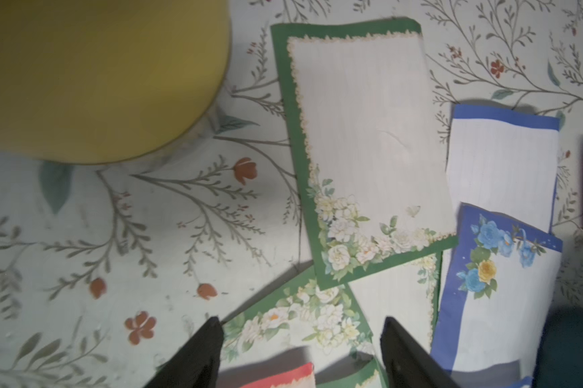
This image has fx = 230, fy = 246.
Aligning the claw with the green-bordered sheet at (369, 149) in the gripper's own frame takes 51 millimeters right and 44 millimeters up.
